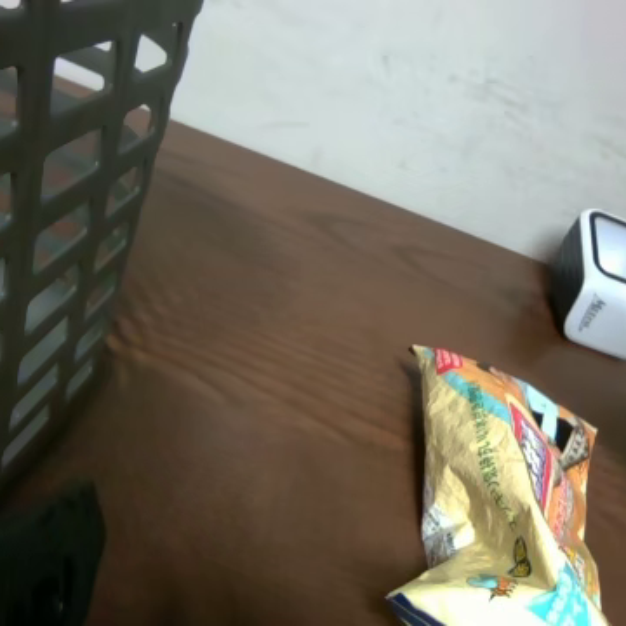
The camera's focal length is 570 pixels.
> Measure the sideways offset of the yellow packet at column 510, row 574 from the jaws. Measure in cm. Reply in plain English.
The arm's lateral step to align the jaws with the yellow packet at column 510, row 574 is 5.5 cm right.
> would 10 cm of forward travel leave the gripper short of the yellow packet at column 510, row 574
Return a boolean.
False
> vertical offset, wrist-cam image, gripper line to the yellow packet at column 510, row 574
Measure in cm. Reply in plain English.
In the eye-in-hand camera, the up/down gap between the gripper's aim and the yellow packet at column 510, row 574 is 11.4 cm down.
